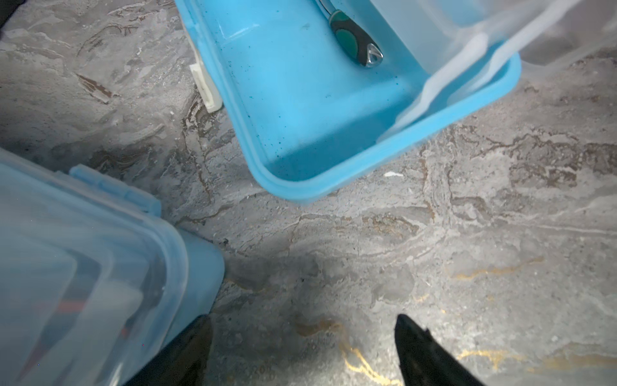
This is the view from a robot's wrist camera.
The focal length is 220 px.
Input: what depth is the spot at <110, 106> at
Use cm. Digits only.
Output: 19.9
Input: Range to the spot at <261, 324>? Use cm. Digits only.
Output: 14.7
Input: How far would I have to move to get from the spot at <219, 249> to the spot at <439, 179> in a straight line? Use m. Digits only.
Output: 0.173
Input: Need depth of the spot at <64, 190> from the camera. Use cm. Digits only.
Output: 8.5
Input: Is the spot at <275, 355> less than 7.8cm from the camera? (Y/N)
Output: N
